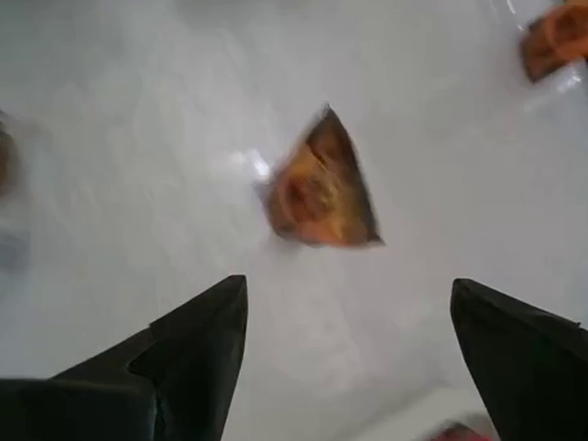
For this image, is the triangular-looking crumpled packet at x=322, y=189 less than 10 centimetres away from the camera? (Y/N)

N

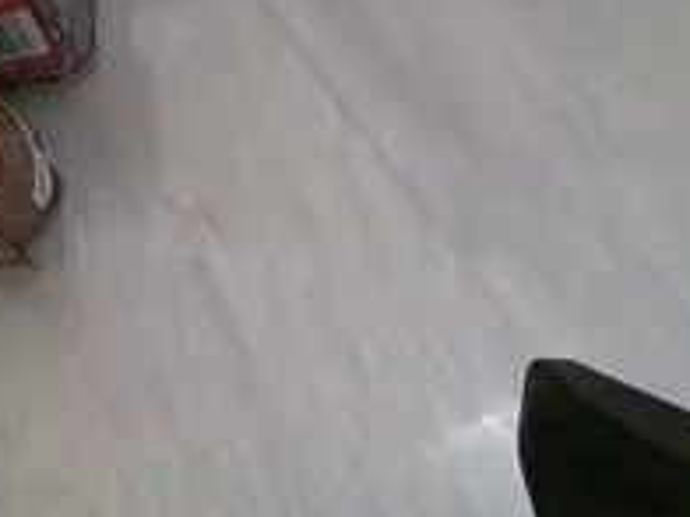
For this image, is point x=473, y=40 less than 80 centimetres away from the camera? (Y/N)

Y

